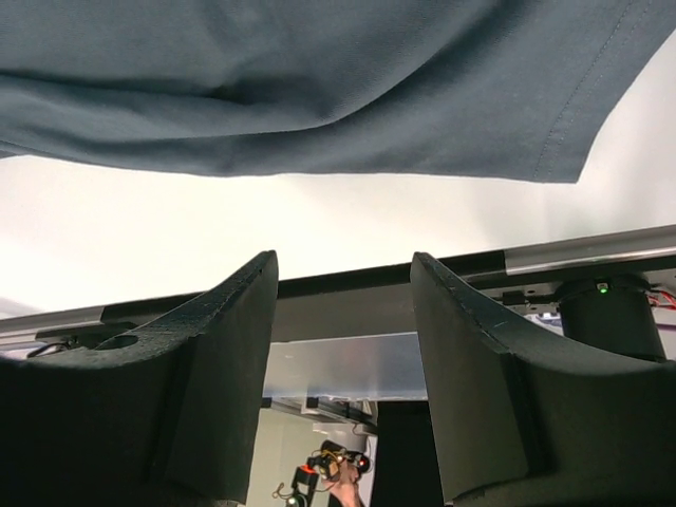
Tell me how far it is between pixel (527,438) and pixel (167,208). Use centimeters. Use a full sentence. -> The estimated distance from pixel (167,208) to pixel (527,438) is 25.8 cm.
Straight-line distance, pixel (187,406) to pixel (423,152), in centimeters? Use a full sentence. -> The actual distance between pixel (187,406) and pixel (423,152) is close to 17.8 cm.
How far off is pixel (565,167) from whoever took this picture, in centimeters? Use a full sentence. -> Measured from the camera, pixel (565,167) is 21.4 cm away.
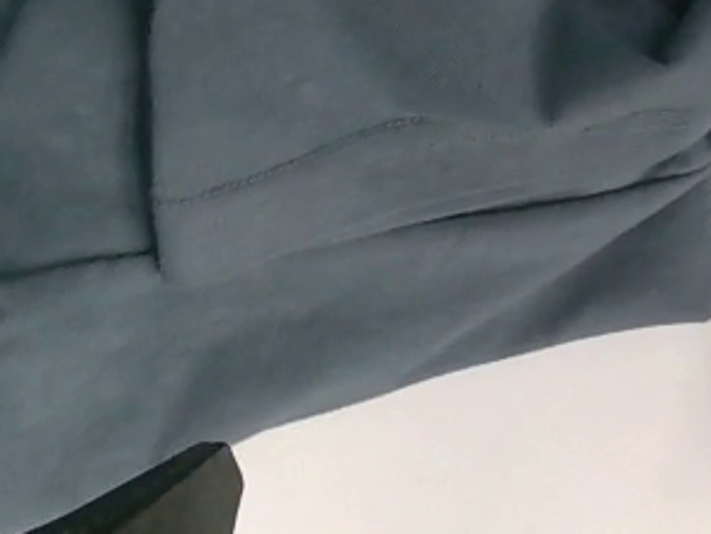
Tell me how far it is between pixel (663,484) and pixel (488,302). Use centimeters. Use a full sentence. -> The estimated distance from pixel (488,302) to pixel (663,484) is 17.7 cm.
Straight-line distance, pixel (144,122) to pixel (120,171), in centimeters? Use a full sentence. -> The actual distance between pixel (144,122) and pixel (120,171) is close to 1.0 cm.
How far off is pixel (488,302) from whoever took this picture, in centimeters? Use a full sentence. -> Measured from the camera, pixel (488,302) is 24.2 cm away.
